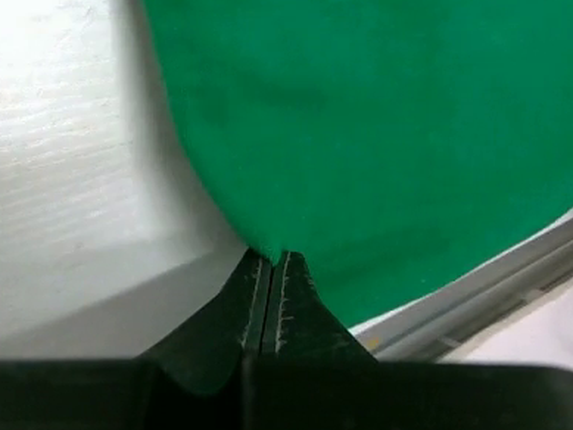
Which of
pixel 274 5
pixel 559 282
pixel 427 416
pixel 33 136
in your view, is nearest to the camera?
pixel 427 416

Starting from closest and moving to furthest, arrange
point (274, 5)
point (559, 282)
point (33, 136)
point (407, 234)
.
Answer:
point (33, 136), point (274, 5), point (407, 234), point (559, 282)

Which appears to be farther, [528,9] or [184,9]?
[528,9]

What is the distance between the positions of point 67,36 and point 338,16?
7.8 centimetres

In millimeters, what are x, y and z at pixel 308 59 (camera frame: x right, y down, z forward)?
(6, -44, 164)

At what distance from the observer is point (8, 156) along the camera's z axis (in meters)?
0.125

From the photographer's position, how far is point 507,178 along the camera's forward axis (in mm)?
232

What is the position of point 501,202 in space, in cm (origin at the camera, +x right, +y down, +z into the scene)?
(8.8, -0.5, 23.3)

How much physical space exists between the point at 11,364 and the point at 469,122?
0.200 meters

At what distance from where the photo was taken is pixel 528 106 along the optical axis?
228 millimetres

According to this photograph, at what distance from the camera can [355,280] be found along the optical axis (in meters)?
0.195

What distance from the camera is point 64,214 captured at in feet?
0.445

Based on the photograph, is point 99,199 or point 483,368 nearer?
point 483,368

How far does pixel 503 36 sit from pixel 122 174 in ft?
0.493

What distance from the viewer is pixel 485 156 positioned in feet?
0.724

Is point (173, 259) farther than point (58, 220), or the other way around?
point (173, 259)

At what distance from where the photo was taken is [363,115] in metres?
0.182

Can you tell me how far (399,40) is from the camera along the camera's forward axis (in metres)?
0.183

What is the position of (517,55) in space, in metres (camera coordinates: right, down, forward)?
(0.089, -0.061, 0.218)

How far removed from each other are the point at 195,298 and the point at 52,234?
0.045 metres

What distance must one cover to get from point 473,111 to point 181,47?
118mm

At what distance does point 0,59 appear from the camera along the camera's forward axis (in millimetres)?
119

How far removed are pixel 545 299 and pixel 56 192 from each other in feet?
0.808
